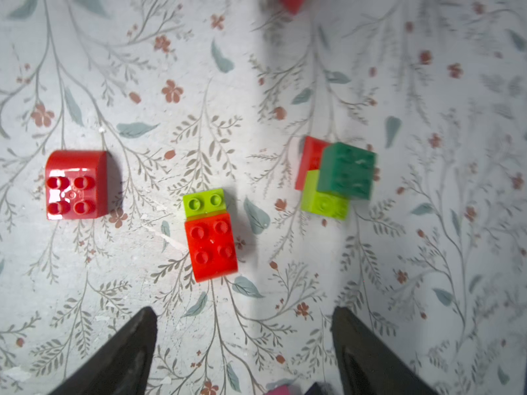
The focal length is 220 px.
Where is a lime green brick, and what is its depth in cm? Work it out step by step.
Pixel: (321, 203)
Endpoints: (303, 188), (347, 199)
Apparent size = sqrt((347 - 303)**2 + (199 - 188)**2) = 45 px
Physical size ~ 3.4 cm
Depth = focal length * physical size / apparent size = 220 * 3.4 / 45 = 16.6 cm
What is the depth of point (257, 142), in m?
0.197
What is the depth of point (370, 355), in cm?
6.8
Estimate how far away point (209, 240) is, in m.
0.160
